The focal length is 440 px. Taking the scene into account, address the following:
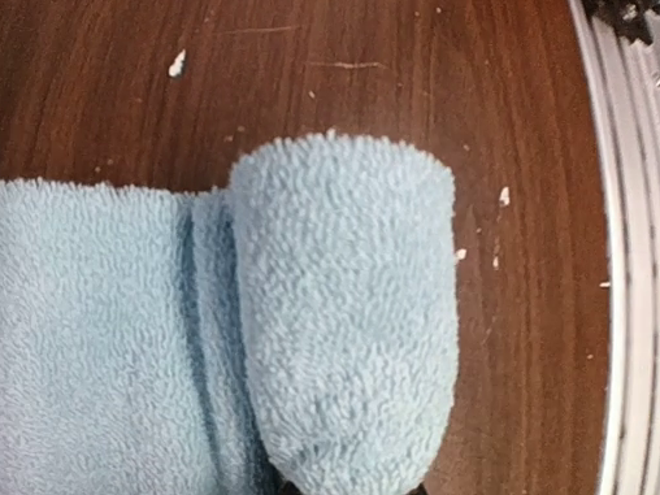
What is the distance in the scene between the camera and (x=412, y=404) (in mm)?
74

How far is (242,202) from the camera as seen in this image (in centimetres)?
7.9

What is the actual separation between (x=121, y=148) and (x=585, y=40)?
0.743ft

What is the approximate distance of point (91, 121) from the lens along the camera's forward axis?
10.1 centimetres

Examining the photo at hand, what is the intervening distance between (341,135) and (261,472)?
9.3cm

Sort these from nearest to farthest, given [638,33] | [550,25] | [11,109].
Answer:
[11,109]
[550,25]
[638,33]

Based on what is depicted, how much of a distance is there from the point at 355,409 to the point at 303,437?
0.035ft

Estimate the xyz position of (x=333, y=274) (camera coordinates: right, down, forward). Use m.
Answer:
(0.001, 0.005, 0.074)

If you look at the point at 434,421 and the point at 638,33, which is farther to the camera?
the point at 638,33

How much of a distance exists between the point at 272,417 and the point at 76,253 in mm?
56

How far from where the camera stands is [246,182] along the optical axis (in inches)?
3.10

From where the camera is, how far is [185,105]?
0.365ft

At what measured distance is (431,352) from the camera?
7.7cm

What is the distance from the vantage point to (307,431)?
0.238 ft

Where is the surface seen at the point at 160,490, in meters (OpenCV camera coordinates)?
(-0.038, 0.053, 0.082)

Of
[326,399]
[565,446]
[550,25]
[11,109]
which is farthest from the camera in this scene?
[550,25]

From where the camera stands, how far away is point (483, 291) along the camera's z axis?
0.138m

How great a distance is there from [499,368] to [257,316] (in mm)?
96

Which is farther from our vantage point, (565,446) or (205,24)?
(565,446)

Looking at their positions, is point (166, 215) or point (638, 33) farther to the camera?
point (638, 33)

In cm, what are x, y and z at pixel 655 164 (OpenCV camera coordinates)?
(18.3, -4.9, 19.7)

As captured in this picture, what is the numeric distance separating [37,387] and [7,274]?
0.026 metres

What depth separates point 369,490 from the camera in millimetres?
70
